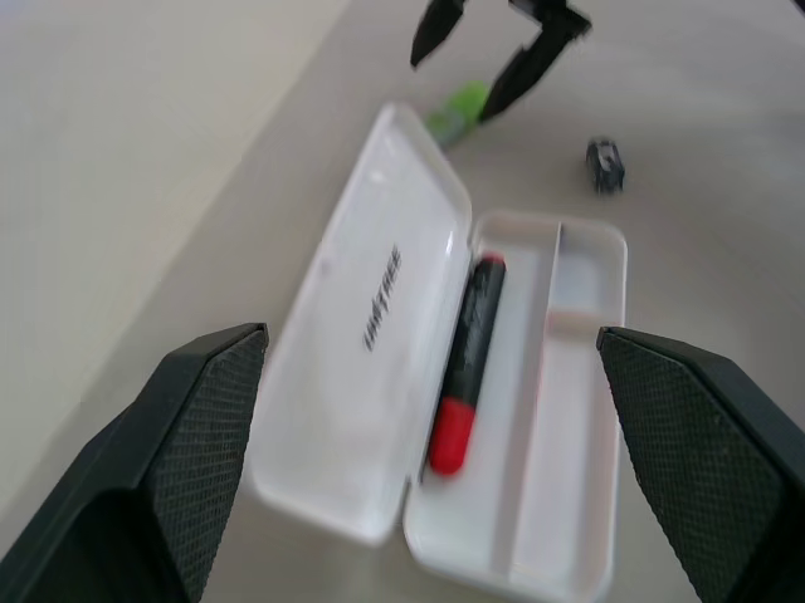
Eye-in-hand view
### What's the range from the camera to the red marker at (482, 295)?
Approximately 0.268 m.

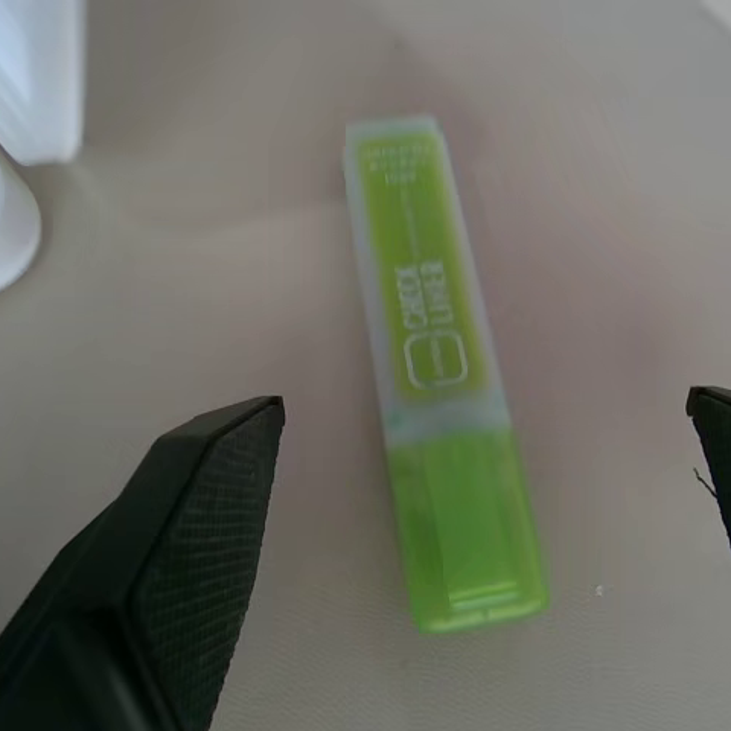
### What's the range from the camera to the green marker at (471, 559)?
Approximately 0.106 m.

